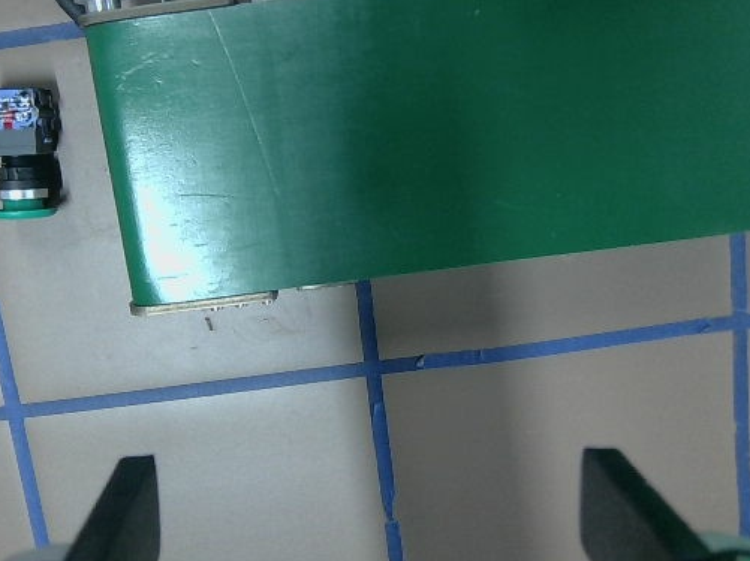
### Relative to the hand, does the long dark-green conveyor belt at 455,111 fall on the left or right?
Right.

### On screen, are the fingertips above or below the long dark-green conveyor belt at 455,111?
Below.

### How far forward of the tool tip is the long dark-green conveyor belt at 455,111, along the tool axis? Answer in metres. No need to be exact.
About 0.21 m.

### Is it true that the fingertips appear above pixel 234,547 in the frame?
Yes.

